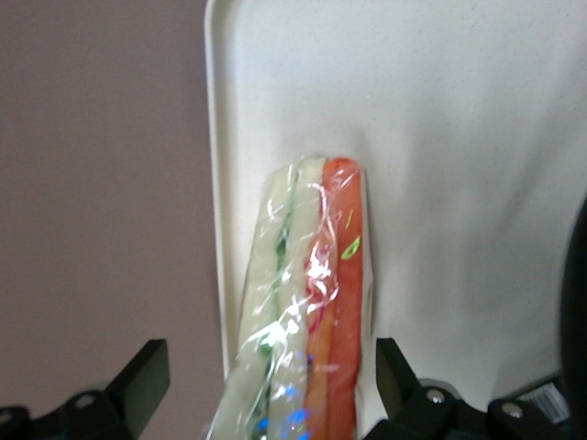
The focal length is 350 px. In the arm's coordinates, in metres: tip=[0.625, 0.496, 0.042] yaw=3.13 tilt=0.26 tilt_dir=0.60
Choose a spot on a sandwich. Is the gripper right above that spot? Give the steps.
Sandwich: at (307, 302)
Where the gripper would land: (275, 341)
Error right in the picture ≈ 0.014 m
Error up in the picture ≈ 0.019 m
Picture right, in the arm's axes = (cos(yaw), sin(yaw)) = (cos(3.13), sin(3.13)) = (-1.000, 0.012)
Picture up, in the arm's axes = (-sin(yaw), cos(yaw)) = (-0.012, -1.000)
Move = error right · picture right + error up · picture up = 0.014 · (-1.000, 0.012) + 0.019 · (-0.012, -1.000) = (-0.014, -0.019) m
Target = tip + move = (0.625, 0.496) + (-0.014, -0.019) = (0.611, 0.477) m
Length of the move = √((-0.014)² + (-0.019)²) = 0.024 m
Lined up (within 0.02 m)? 0.024 ≥ 0.02, so no
